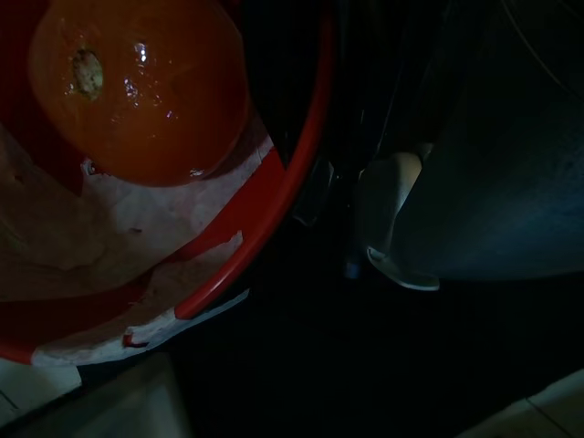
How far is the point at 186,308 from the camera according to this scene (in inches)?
2.79

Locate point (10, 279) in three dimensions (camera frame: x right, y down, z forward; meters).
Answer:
(-0.093, 0.018, 0.118)

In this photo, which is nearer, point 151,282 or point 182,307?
point 182,307

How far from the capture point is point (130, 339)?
0.078 metres

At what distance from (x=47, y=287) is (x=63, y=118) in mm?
57

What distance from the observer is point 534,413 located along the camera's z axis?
495 millimetres

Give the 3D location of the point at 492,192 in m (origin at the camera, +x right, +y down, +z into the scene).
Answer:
(0.075, -0.012, 0.131)

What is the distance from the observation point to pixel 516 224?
0.419 feet

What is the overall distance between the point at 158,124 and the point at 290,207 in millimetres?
55

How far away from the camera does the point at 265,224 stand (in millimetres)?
63

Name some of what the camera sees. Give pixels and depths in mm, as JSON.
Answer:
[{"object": "glossy orange fruit", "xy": [137, 86], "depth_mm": 95}]

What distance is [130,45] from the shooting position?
9.3 cm

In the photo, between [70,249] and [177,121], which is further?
[70,249]

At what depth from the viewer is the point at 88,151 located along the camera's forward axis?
11.1 centimetres

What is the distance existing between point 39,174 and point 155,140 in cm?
7.7

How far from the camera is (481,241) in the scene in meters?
0.147

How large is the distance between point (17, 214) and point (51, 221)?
11 mm
